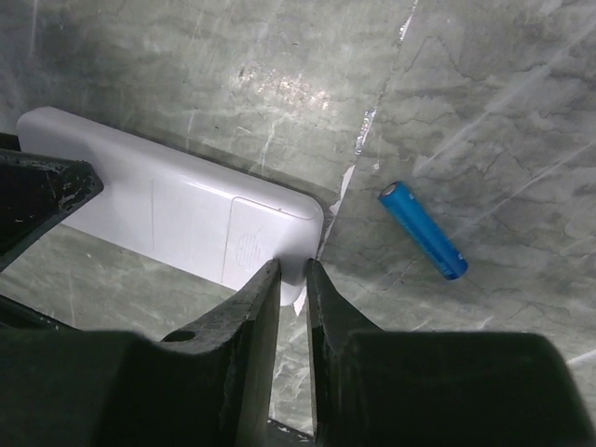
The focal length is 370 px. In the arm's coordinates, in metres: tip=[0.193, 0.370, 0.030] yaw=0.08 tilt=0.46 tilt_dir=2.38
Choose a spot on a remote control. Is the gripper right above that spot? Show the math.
Remote control: at (187, 209)
Going straight down, the gripper lands at: (291, 266)
Gap right in the image ~ -0.043 m
Gap up in the image ~ 0.020 m
Image right, in the arm's axes = (cos(yaw), sin(yaw)) = (cos(0.08), sin(0.08)) = (0.997, 0.080)
Image up, in the arm's axes = (-sin(yaw), cos(yaw)) = (-0.080, 0.997)
Move = gap right * image right + gap up * image up = -0.043 * (0.997, 0.080) + 0.020 * (-0.080, 0.997) = (-0.044, 0.017) m
Target = tip + move = (0.193, 0.370) + (-0.044, 0.017) = (0.149, 0.387) m
Length of the move = sqrt((-0.044)**2 + 0.017**2) = 0.047 m
Lined up (within 0.02 m)? 0.047 >= 0.02, so no
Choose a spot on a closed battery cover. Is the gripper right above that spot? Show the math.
Closed battery cover: at (256, 244)
Going straight down, the gripper lands at: (291, 266)
Gap right in the image ~ -0.014 m
Gap up in the image ~ 0.009 m
Image right, in the arm's axes = (cos(yaw), sin(yaw)) = (cos(0.08), sin(0.08)) = (0.997, 0.080)
Image up, in the arm's axes = (-sin(yaw), cos(yaw)) = (-0.080, 0.997)
Move = gap right * image right + gap up * image up = -0.014 * (0.997, 0.080) + 0.009 * (-0.080, 0.997) = (-0.015, 0.008) m
Target = tip + move = (0.193, 0.370) + (-0.015, 0.008) = (0.178, 0.378) m
Length of the move = sqrt((-0.015)**2 + 0.008**2) = 0.017 m
Lined up (within 0.02 m)? 0.017 < 0.02, so yes
